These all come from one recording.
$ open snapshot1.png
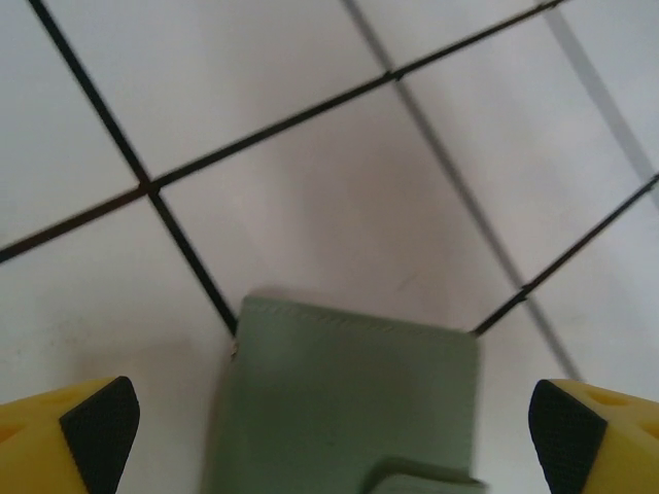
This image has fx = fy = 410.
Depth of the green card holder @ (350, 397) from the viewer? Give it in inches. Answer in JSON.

{"answer_in": 5.2}

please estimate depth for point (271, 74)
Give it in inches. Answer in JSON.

{"answer_in": 5.7}

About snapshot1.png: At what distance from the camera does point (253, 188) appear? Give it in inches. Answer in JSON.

{"answer_in": 5.3}

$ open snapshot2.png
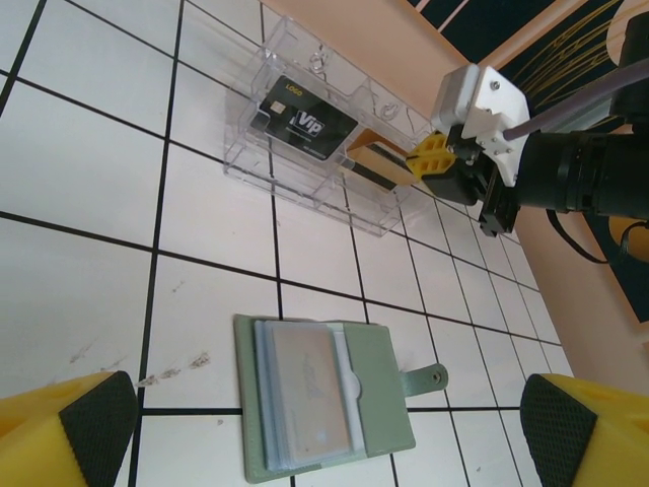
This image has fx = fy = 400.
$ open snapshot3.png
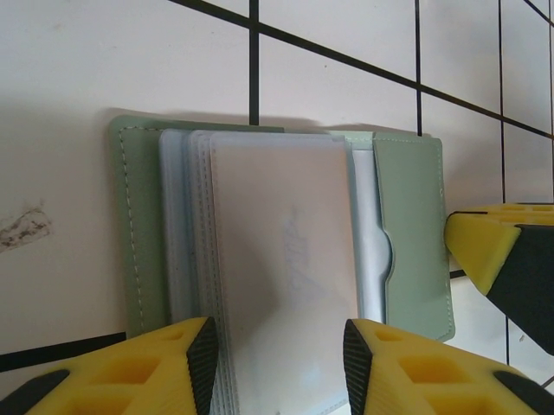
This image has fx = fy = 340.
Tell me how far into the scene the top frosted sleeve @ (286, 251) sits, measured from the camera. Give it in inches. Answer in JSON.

{"answer_in": 4.2}

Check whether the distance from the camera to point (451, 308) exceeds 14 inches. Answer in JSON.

{"answer": false}

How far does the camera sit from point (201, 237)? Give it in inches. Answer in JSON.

{"answer_in": 3.7}

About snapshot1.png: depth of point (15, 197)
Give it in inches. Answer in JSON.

{"answer_in": 4.4}

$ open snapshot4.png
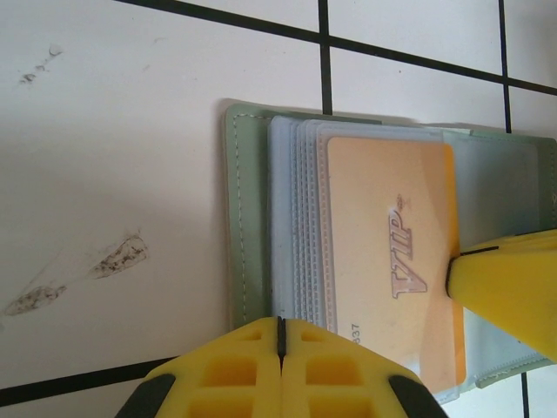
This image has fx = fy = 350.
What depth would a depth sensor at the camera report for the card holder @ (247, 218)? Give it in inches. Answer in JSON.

{"answer_in": 3.9}

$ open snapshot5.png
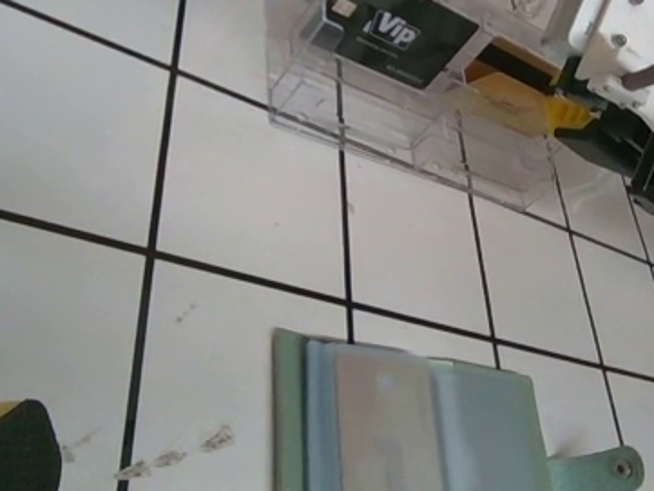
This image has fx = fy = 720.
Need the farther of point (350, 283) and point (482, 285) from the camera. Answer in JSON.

{"answer": "point (482, 285)"}

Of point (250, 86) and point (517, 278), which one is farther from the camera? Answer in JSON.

{"answer": "point (517, 278)"}

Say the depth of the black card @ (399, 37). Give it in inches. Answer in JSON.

{"answer_in": 15.2}

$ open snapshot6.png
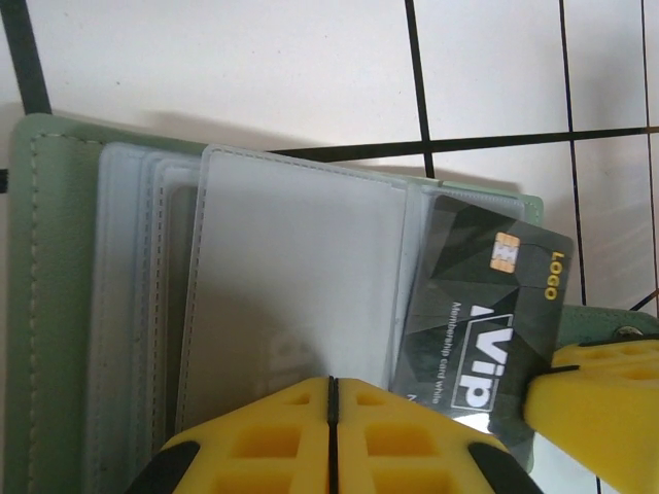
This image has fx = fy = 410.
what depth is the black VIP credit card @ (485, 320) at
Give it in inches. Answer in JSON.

{"answer_in": 4.6}

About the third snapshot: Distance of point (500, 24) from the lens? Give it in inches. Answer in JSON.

{"answer_in": 9.3}

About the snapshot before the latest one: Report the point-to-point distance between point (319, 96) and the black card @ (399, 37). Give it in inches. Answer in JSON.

{"answer_in": 2.2}

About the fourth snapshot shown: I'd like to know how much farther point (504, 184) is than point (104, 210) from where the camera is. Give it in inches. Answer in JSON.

{"answer_in": 2.3}

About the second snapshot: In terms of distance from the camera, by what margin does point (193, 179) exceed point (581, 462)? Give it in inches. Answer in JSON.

{"answer_in": 9.4}

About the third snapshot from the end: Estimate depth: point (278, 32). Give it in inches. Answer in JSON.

{"answer_in": 4.4}

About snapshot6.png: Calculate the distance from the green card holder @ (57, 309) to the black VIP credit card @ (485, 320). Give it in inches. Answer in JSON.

{"answer_in": 4.1}

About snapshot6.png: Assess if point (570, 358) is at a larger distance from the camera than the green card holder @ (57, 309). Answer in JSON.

{"answer": true}

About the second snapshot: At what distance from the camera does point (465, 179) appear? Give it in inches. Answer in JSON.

{"answer_in": 12.8}

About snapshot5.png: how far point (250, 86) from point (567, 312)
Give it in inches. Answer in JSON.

{"answer_in": 9.7}

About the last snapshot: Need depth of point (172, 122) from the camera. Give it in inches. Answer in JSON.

{"answer_in": 3.3}

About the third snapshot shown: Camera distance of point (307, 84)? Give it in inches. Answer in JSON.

{"answer_in": 5.2}

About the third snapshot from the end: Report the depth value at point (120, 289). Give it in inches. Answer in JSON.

{"answer_in": 3.5}

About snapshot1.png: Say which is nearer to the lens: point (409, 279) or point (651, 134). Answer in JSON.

{"answer": "point (409, 279)"}

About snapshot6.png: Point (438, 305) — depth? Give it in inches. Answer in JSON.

{"answer_in": 4.4}

